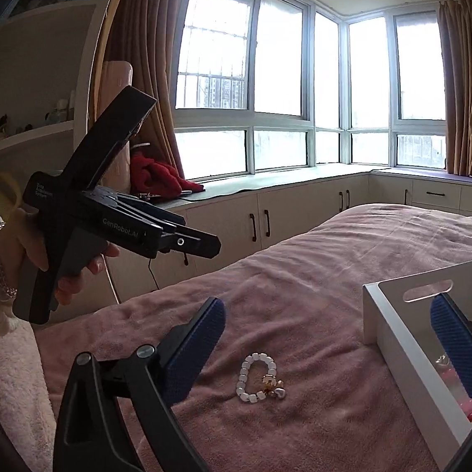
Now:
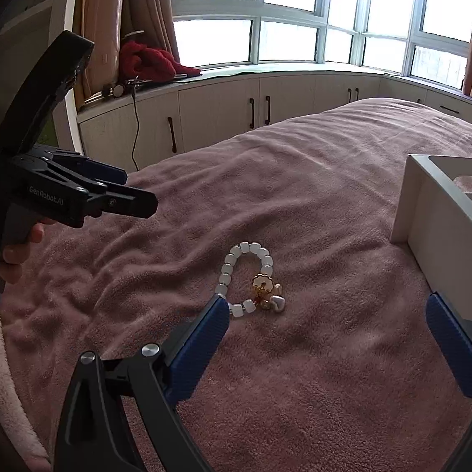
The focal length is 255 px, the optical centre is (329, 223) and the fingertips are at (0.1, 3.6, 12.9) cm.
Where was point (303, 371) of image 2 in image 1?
[298, 434]
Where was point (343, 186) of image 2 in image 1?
[327, 305]
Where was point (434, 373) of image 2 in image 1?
[391, 431]
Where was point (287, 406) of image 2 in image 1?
[287, 454]
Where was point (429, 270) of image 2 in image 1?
[390, 363]
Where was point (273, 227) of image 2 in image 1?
[275, 341]
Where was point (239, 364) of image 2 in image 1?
[255, 430]
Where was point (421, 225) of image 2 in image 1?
[381, 333]
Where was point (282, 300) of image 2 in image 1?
[283, 391]
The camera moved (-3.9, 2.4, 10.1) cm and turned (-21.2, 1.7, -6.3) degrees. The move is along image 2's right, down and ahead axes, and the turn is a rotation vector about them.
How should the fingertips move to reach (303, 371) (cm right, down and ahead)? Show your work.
Same point in image 1: (298, 434)
Lens distortion: too large to triangulate
Estimated depth ≈ 15.0 cm
Right of the camera ≈ -1.7 cm
Down from the camera ≈ 10.0 cm
Offset = (right, down, depth) - fingertips = (-1.7, 10.0, 15.0) - (0.1, 3.6, 12.9) = (-1.8, 6.4, 2.1) cm
Between the fingers? no
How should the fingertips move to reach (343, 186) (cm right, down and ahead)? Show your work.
Same point in image 1: (327, 305)
Lens distortion: small
Corrected for the turn = (327, 305) rotated by (21.2, -1.7, 6.3) degrees = (316, 207)
Parallax in x = 316 - 343 = -27 px
Pixels from centre = 316 - 329 = -13 px
Depth = (focal length × move right - pixels from centre × move ahead) / parallax = (255 × (-3.9) - (-13) × 10.1) / (-27) = (-994.5 - (-131.3)) / (-27) = -863.2 / (-27) = 32.0 cm
Right of the camera ≈ 1.9 cm
Down from the camera ≈ -4.7 cm
Offset = (right, down, depth) - fingertips = (1.9, -4.7, 32.0) - (0.1, 3.6, 12.9) = (1.8, -8.3, 19.1) cm
Between the fingers? no
